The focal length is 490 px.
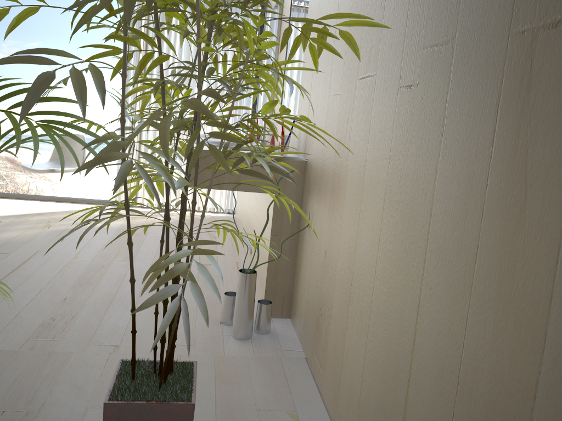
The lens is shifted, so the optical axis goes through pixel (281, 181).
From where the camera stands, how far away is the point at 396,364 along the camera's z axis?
1104 mm

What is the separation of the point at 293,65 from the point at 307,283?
1.38 m

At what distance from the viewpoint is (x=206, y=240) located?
983mm

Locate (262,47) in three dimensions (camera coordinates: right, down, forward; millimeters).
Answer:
(-35, -253, 915)

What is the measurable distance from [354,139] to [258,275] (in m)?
1.27

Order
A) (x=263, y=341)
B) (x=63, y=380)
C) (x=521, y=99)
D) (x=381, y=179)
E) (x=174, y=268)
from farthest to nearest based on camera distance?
(x=263, y=341), (x=63, y=380), (x=381, y=179), (x=174, y=268), (x=521, y=99)

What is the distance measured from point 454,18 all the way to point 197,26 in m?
0.51

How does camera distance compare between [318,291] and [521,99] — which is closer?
[521,99]

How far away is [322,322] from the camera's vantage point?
1749 millimetres

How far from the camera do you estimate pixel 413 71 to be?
114cm

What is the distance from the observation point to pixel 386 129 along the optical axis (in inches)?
50.7

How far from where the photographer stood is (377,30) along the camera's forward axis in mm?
1423

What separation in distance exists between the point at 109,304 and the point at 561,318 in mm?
2076

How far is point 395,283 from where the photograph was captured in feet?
3.76

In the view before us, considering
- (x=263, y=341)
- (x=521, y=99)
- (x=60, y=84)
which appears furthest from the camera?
(x=60, y=84)

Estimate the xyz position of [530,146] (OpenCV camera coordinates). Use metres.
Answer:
(0.36, -0.05, 0.71)

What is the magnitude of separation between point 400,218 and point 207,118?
515 mm

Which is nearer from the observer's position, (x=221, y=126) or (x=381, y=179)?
(x=221, y=126)

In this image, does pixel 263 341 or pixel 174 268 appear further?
pixel 263 341

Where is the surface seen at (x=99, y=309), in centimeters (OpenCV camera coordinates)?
(-83, 59, 222)

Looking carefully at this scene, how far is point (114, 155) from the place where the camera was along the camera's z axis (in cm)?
87

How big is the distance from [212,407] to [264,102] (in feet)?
9.14

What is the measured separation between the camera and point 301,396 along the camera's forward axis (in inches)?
65.7
